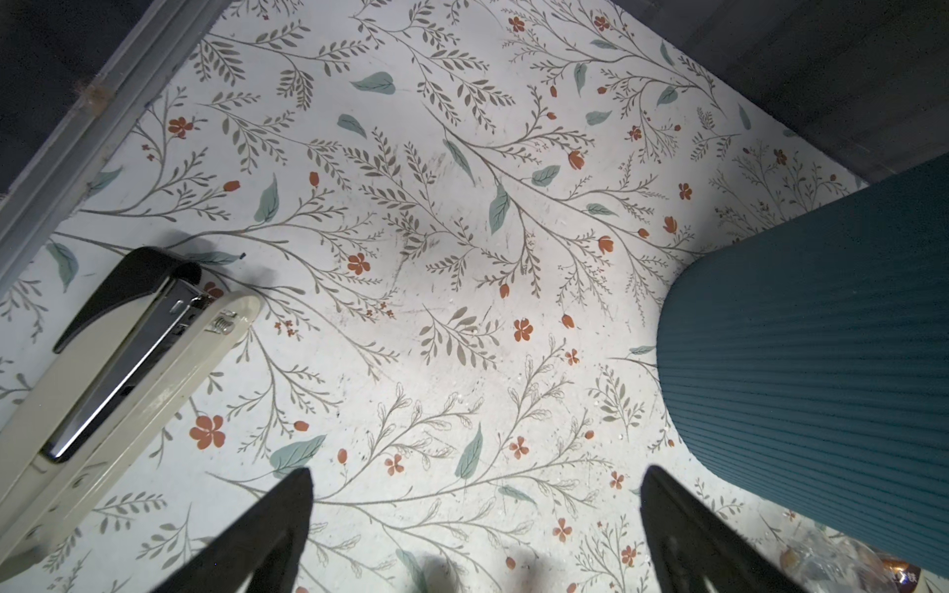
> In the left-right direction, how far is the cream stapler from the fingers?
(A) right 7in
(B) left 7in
B
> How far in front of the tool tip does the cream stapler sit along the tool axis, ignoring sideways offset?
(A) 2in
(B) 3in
B
